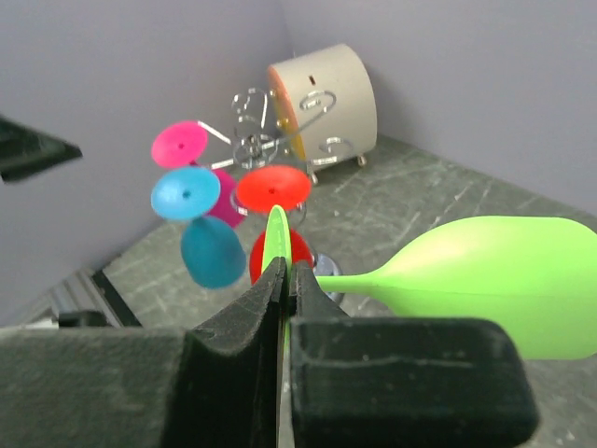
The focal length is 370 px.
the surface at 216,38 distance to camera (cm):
80.4
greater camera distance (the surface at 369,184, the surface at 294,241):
surface at 369,184
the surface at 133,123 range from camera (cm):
76.0
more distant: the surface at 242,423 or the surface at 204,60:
surface at 204,60
